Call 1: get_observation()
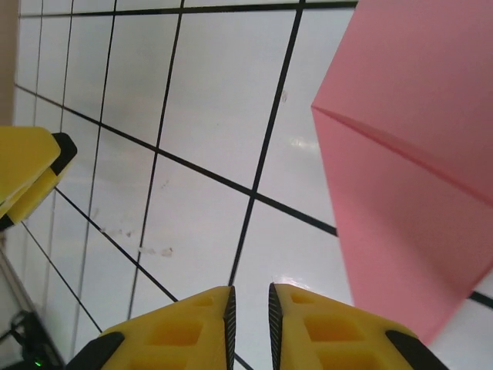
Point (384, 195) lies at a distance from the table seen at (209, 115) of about 12 cm.
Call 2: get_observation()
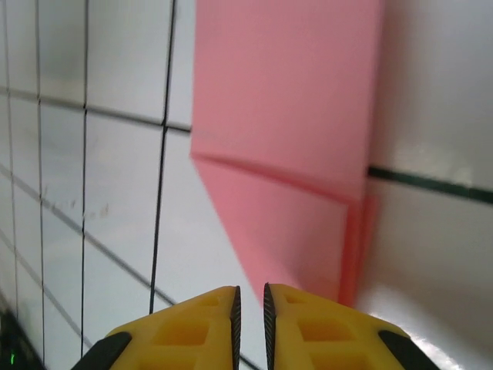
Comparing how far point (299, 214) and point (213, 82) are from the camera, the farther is point (213, 82).
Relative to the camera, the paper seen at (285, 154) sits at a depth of 12 cm.
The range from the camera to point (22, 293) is 39 cm.
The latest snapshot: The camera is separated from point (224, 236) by 15 cm.
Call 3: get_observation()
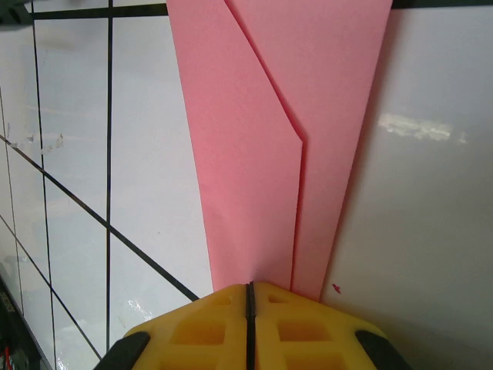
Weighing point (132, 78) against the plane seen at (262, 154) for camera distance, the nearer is the plane seen at (262, 154).
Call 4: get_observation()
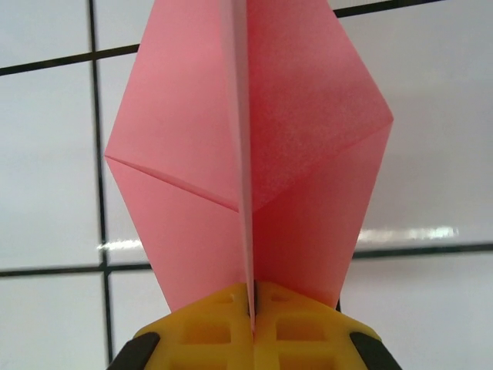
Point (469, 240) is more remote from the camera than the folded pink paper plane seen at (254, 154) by 3 cm.
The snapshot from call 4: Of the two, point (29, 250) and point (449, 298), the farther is point (29, 250).
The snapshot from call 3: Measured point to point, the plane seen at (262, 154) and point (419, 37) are 4 cm apart.
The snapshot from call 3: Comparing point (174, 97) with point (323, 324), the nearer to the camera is point (323, 324).
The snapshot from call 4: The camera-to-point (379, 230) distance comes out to 12 cm.
